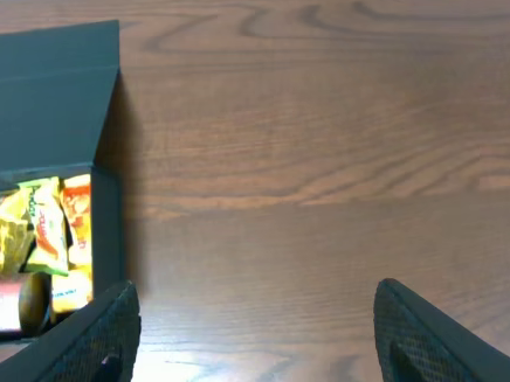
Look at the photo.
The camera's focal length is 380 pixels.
how far away is the packet at <48, 258> from the camera in this shot
(Unit: inches)
Answer: 17.3 in, roughly.
State the lateral offset of the packet at <48, 258> with respect to the gripper tips. (Unit: inches)
Answer: That's 9.4 in left.
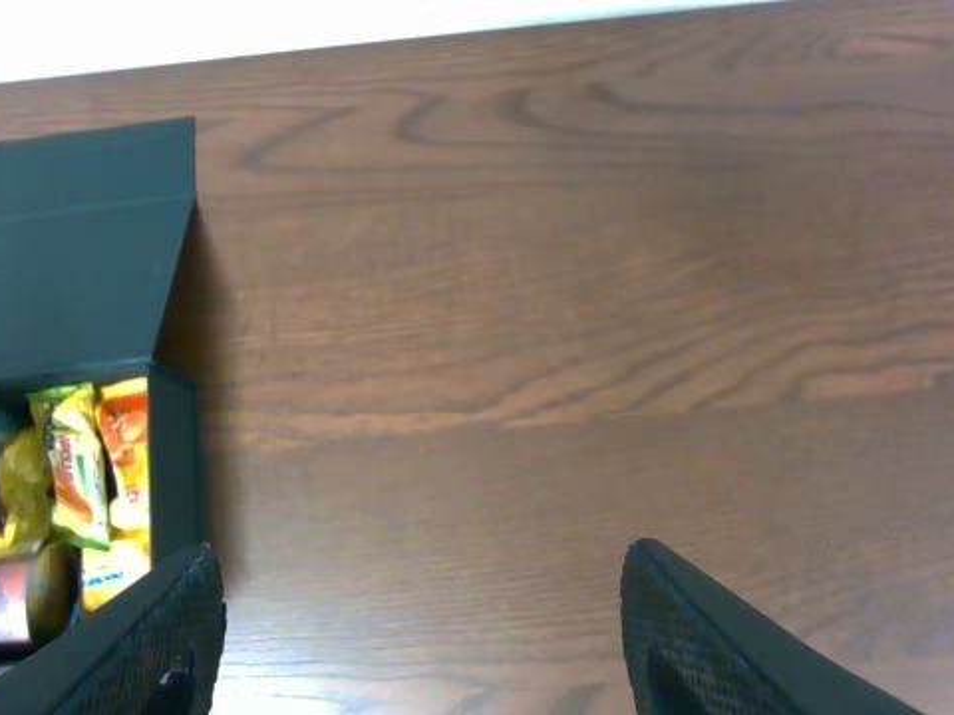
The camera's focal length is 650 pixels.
how far away is the packet at <58, 404> from the camera in this shot
(Unit: inches)
Answer: 17.7 in, roughly.
State the lateral offset of the packet at <58, 404> with respect to the gripper tips. (Unit: inches)
Answer: That's 9.9 in left.
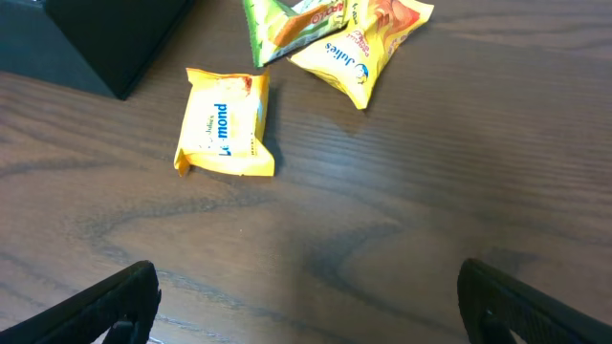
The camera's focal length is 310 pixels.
how far away is the cracker packet at <285, 27> from the camera in this shot
(Unit: inches)
Answer: 8.9 in, roughly.
State the lateral offset of the cracker packet at <285, 27> with respect to the gripper tips. (Unit: inches)
Answer: That's 0.6 in left.
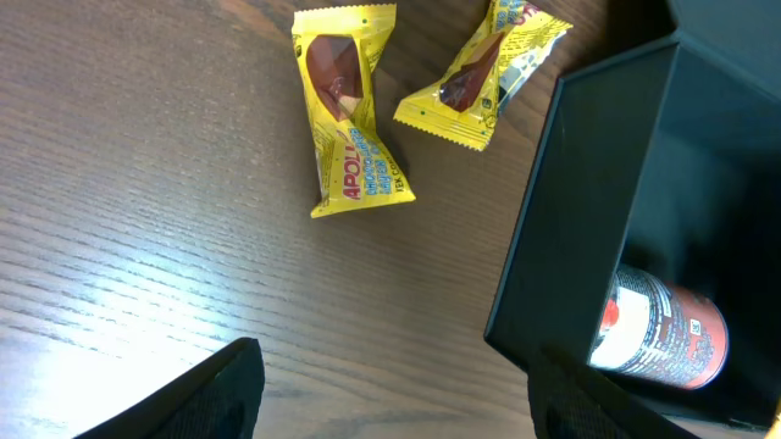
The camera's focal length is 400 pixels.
how far away is the packet at <339, 34> from the camera in this shot
(Unit: inches)
Answer: 7.7 in, roughly.
State the lateral offset of the packet at <339, 34> with respect to the gripper tips. (Unit: inches)
Answer: That's 1.0 in left.
